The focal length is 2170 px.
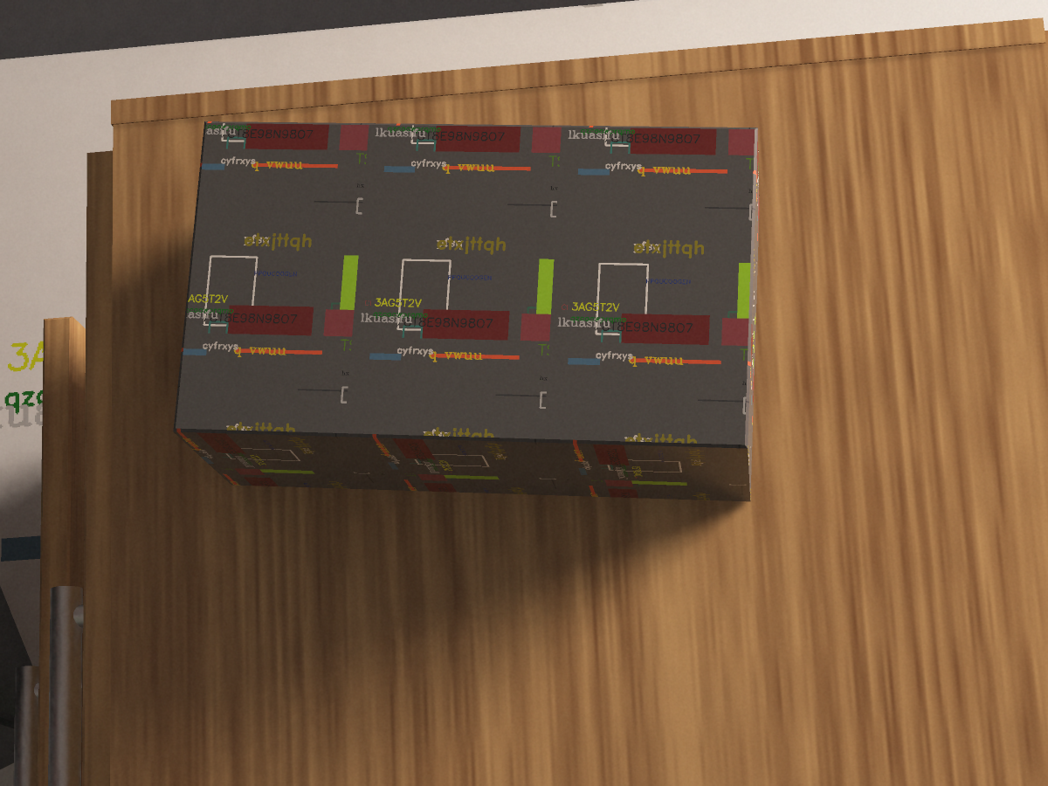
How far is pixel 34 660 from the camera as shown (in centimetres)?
100.6

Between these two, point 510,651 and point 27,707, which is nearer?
point 510,651

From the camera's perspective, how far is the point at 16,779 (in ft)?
2.94

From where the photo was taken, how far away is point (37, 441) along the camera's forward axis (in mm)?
1034

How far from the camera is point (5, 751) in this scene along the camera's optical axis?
0.97 meters

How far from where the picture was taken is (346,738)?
2.084ft

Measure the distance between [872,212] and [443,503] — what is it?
0.516ft

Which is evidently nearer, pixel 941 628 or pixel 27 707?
pixel 941 628

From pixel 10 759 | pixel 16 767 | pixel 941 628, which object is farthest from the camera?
pixel 10 759

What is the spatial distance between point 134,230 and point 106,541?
9.9cm

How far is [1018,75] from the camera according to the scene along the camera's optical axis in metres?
0.67

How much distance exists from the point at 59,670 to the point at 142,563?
99 mm

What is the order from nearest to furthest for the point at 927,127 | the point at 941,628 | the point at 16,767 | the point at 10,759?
the point at 941,628 → the point at 927,127 → the point at 16,767 → the point at 10,759

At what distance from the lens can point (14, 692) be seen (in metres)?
0.95

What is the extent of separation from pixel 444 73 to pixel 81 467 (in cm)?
27.0

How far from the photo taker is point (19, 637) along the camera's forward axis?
3.302 ft

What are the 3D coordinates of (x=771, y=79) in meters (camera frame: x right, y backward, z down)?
(0.077, -0.674, -0.097)

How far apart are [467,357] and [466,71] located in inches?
5.23

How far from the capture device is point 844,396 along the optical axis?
64.5 cm

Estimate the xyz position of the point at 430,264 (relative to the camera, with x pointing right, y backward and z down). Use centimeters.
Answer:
(-2.6, -59.8, -3.5)

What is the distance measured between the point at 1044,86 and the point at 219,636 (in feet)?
0.99

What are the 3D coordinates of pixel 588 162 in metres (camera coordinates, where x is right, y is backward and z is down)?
(0.018, -0.601, -0.064)

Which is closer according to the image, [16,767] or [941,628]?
[941,628]
